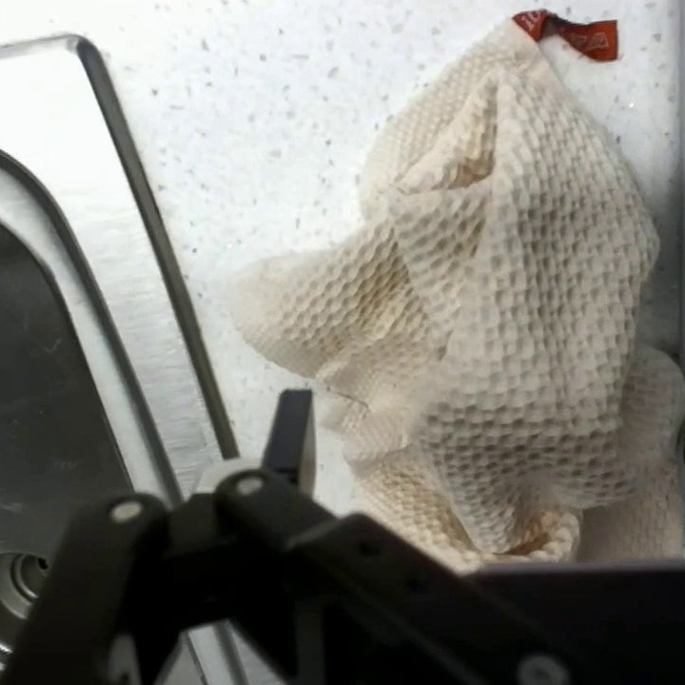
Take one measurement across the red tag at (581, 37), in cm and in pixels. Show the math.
Real size ≈ 3.3 cm
Opposite edges: (523, 29), (618, 42)
Apparent size = √((618 - 523)² + (42 - 29)²) = 96 px
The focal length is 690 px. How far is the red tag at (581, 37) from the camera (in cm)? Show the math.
Distance from the camera = focal length × real size / apparent size = 690 × 3.3 / 96 = 23.7 cm
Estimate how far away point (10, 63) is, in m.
0.240
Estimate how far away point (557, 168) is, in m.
0.190
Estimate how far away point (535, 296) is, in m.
0.182
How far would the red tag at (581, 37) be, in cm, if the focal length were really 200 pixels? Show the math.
Distance from the camera = focal length × real size / apparent size = 200 × 3.3 / 96 = 6.9 cm
